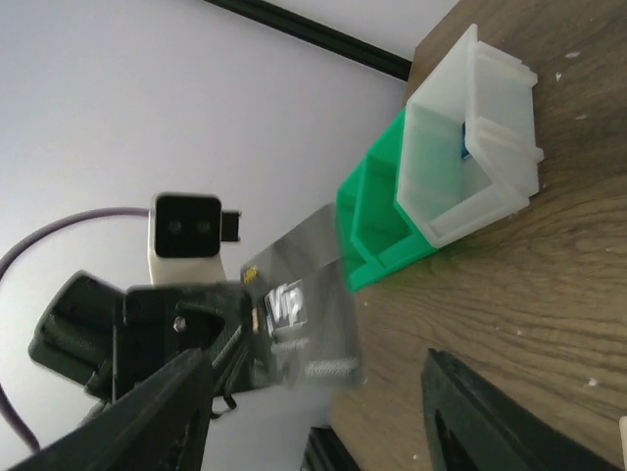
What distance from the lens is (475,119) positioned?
1.019ft

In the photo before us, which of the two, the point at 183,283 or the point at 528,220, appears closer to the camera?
the point at 183,283

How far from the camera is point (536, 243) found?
0.314 m

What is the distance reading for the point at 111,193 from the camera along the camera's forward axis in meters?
0.657

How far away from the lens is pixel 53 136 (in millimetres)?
643

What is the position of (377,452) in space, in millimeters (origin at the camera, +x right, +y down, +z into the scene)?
(80, 264, 460)

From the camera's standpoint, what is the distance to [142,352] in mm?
221

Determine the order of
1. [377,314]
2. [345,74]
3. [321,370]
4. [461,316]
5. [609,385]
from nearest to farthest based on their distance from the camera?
[321,370]
[609,385]
[461,316]
[377,314]
[345,74]

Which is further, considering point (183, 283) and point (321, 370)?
point (183, 283)

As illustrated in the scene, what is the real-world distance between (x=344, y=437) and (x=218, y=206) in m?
0.452

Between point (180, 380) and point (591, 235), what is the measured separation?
0.299m

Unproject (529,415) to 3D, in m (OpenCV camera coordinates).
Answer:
(0.035, 0.029, 0.060)

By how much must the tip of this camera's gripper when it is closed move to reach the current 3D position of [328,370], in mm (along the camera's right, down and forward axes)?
(4, 6, 19)

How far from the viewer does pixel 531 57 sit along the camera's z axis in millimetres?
388

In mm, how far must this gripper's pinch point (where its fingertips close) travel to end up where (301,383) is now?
38

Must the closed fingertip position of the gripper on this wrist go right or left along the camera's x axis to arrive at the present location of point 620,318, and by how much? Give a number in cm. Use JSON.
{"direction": "right", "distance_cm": 19.0}

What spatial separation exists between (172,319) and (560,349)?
26.1 cm

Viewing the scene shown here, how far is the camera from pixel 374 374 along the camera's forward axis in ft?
1.722

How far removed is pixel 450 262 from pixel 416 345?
105 mm

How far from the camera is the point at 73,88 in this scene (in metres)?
0.656

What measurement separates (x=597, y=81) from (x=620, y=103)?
3.7 centimetres

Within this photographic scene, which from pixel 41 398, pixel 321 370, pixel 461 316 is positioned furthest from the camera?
pixel 41 398

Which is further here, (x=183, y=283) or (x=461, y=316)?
(x=461, y=316)

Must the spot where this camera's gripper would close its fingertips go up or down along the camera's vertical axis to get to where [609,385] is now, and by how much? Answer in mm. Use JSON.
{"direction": "down", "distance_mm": 56}

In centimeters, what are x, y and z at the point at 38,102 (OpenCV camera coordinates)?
(-46.3, -22.5, 64.2)

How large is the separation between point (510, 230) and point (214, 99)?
22.40 inches

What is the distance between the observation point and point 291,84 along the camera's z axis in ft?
2.443
